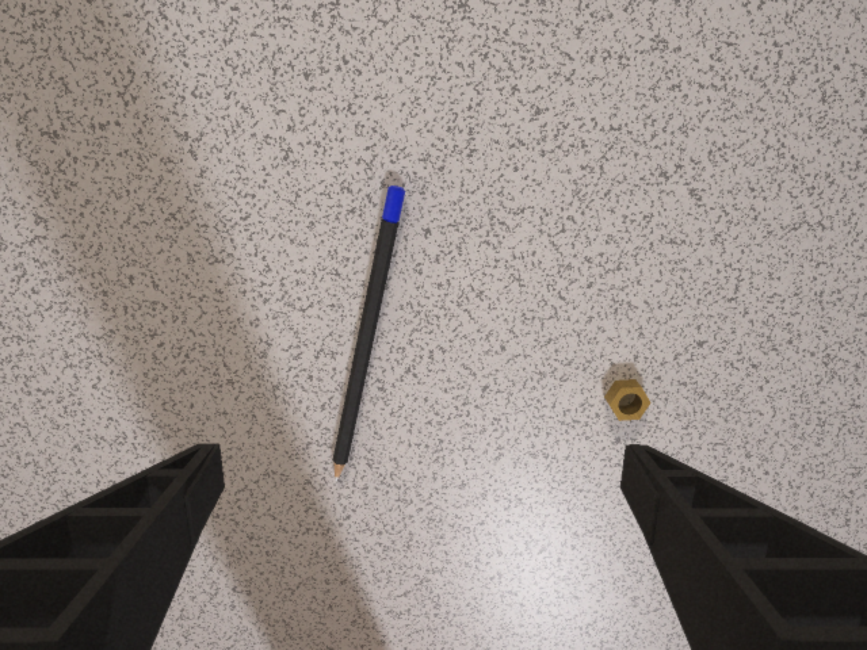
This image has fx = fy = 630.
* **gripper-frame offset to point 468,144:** Right: 1.7 centimetres, up: 6.0 centimetres, forward: 13.5 centimetres
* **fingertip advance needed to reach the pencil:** 12.8 centimetres
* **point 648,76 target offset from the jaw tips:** Right: 8.5 centimetres, up: 8.4 centimetres, forward: 13.6 centimetres
